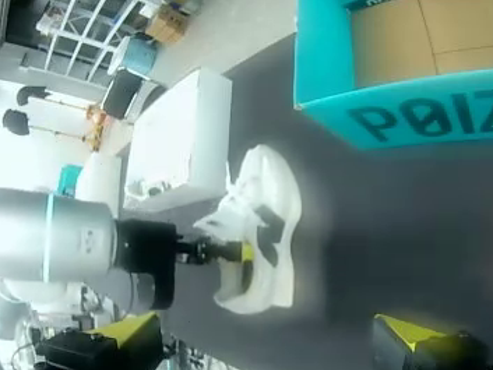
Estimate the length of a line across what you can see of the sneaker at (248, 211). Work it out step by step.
Physical size ≈ 27.6 cm
Endpoints: (239, 313), (254, 147)
Apparent size = √((254 − 239)² + (313 − 147)²) = 167 px
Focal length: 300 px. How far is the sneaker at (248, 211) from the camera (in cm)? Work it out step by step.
Depth = focal length × physical size / apparent size = 300 × 27.6 / 167 = 49.6 cm
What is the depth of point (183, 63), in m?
2.642
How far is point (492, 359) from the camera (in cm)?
25.4
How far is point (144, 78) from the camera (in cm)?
152.7
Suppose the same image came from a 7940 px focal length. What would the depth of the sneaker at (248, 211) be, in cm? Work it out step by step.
Depth = focal length × physical size / apparent size = 7940 × 27.6 / 167 = 1312.2 cm
